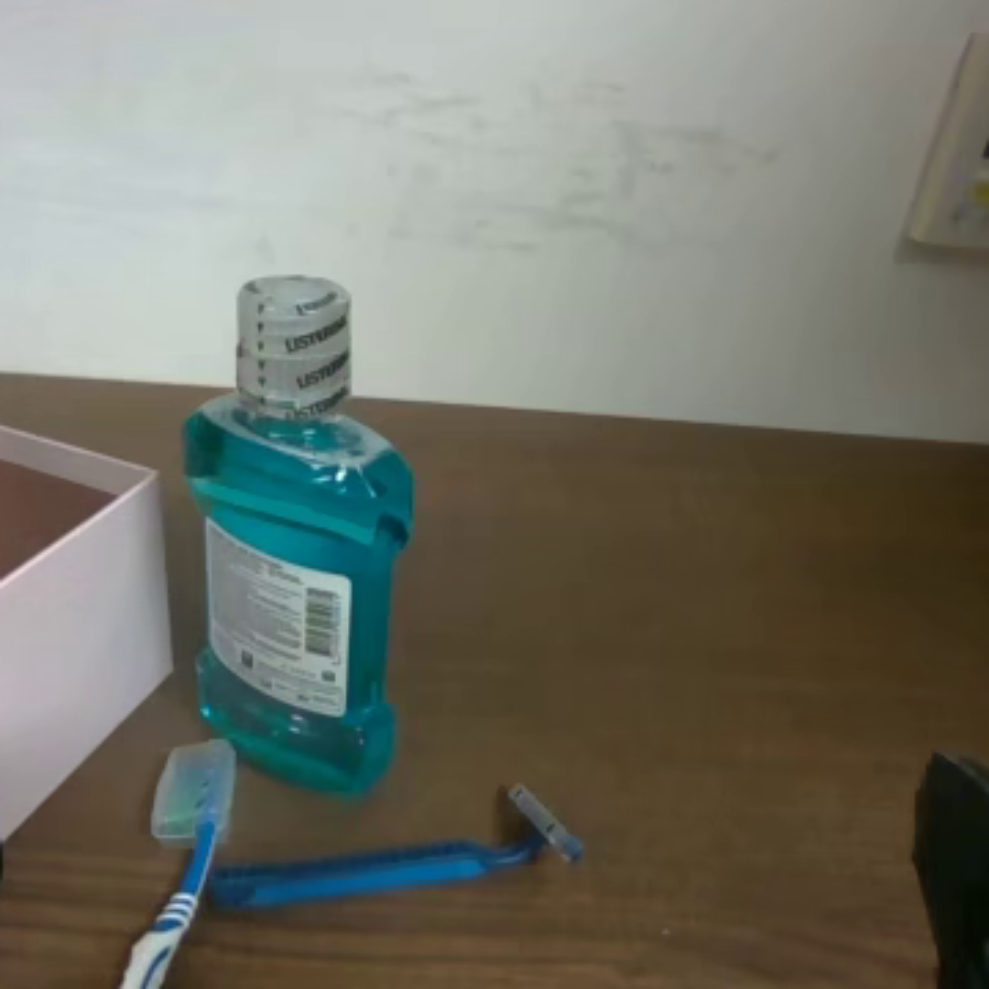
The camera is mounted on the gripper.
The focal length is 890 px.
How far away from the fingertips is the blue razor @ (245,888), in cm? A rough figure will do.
Around 20 centimetres.
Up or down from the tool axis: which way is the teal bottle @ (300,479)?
Down.
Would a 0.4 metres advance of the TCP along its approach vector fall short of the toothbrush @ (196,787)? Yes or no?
No.
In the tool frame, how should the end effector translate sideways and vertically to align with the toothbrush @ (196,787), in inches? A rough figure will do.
Left 3 inches / down 6 inches.
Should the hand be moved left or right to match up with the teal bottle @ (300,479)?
Left.
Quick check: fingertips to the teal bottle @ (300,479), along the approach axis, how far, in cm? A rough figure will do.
Around 16 centimetres.
